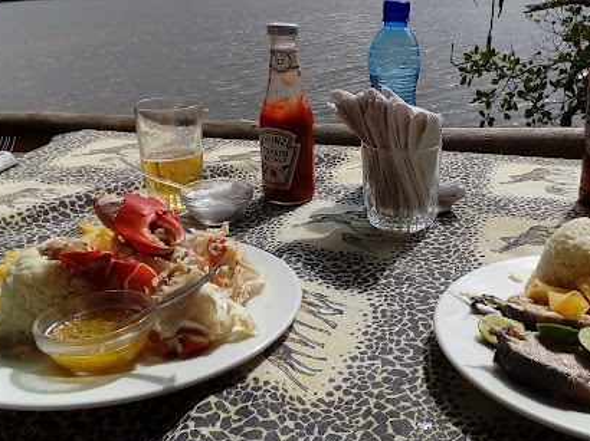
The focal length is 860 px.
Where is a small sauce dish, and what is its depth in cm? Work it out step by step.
Position in the image: (95, 332)
Edges: (36, 344), (154, 319)
Size in pixels = √((154 − 36)² + (344 − 319)²) = 121 px
Actual size ≈ 9.2 cm
Distance from the camera = focal length × actual size ÷ size in pixels = 860 × 9.2 ÷ 121 = 65.4 cm
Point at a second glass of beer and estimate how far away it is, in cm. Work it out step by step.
Position in the image: (170, 144)
Edges: (167, 98), (174, 209)
Size in pixels = √((174 − 167)² + (209 − 98)²) = 111 px
Actual size ≈ 13.4 cm
Distance from the camera = focal length × actual size ÷ size in pixels = 860 × 13.4 ÷ 111 = 103.8 cm
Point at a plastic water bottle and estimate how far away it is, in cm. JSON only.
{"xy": [395, 52], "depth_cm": 109.6}
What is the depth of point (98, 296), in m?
0.69
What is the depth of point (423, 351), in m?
0.71
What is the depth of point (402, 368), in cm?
68.8
